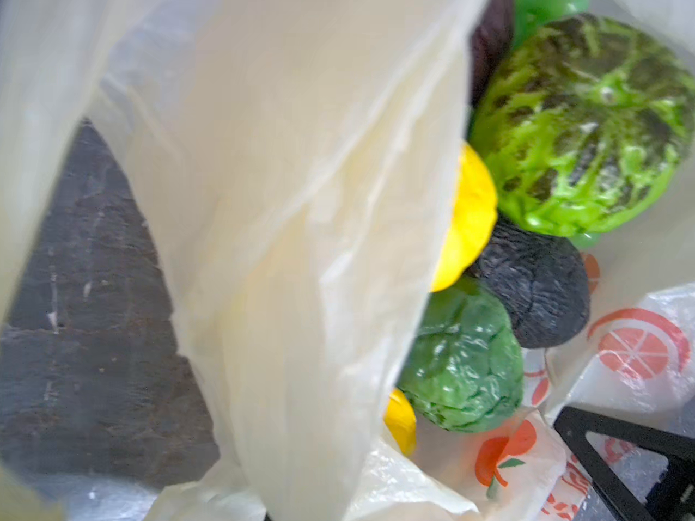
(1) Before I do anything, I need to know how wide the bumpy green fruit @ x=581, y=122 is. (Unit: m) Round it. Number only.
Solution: 0.07
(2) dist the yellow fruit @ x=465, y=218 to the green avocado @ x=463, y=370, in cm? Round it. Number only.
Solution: 5
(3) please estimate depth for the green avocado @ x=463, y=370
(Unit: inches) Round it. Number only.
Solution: 5
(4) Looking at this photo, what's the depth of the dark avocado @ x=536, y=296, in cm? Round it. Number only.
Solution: 15
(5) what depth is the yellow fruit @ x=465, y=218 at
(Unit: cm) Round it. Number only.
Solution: 11
